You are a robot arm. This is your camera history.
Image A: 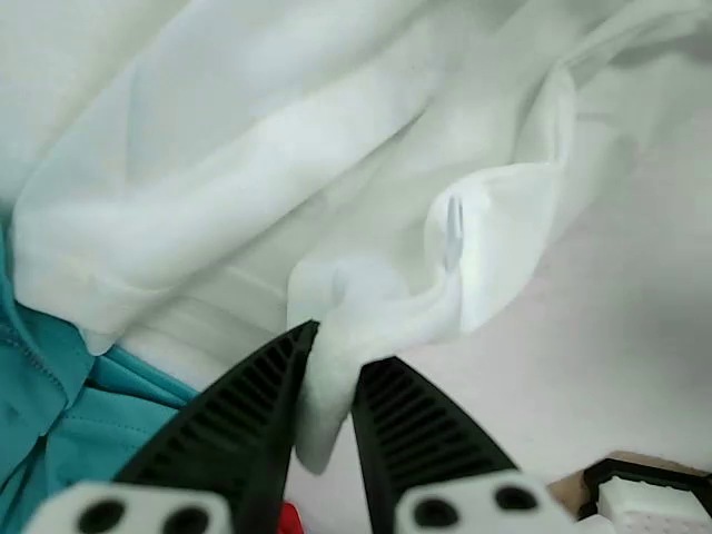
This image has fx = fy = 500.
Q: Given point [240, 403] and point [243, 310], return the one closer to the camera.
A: point [240, 403]
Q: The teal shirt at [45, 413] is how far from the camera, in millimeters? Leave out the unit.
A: 171
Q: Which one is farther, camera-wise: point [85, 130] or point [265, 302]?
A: point [265, 302]
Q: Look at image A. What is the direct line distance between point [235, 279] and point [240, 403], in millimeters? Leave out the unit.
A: 88
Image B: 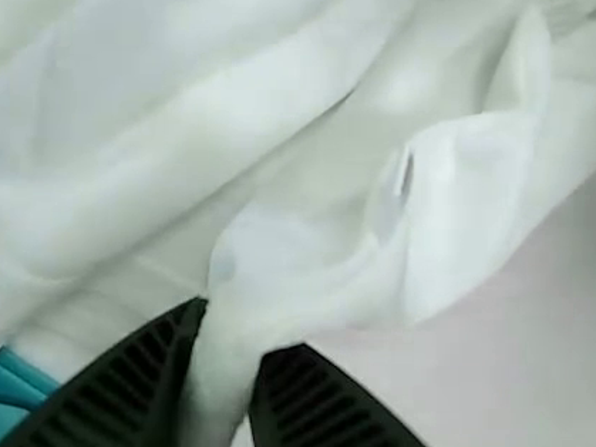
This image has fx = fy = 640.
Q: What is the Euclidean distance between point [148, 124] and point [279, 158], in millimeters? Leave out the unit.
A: 37
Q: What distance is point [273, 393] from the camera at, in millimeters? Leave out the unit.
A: 109
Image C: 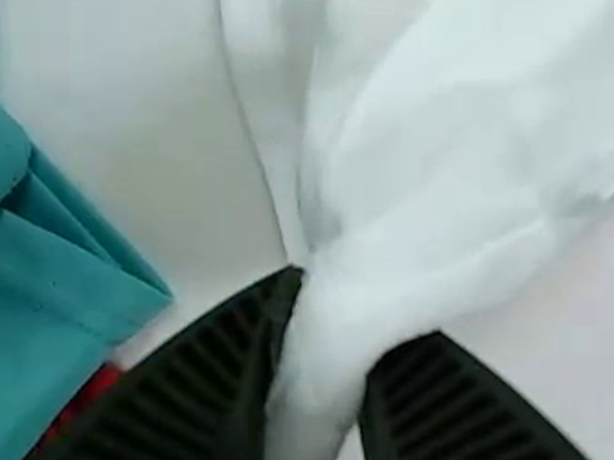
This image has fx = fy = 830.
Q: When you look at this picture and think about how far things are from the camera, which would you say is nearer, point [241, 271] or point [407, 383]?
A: point [407, 383]
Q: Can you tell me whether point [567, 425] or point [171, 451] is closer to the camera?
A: point [171, 451]
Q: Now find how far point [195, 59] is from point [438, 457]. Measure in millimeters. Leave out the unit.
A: 153
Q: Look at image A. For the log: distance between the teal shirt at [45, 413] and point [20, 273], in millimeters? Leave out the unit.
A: 49
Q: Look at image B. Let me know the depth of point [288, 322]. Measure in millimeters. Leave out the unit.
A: 125
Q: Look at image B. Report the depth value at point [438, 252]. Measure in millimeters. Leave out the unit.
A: 166
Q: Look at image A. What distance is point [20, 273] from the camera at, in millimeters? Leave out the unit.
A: 161
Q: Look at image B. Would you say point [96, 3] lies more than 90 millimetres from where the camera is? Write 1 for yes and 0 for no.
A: 1
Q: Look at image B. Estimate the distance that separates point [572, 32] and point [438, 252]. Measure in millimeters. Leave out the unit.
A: 65
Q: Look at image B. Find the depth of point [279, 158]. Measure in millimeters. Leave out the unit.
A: 179
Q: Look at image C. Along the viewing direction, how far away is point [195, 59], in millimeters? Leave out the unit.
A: 224
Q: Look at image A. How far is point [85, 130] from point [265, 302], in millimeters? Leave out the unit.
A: 81
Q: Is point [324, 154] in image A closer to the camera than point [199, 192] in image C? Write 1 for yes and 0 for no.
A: 1
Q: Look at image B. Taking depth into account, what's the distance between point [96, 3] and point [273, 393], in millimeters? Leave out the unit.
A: 109
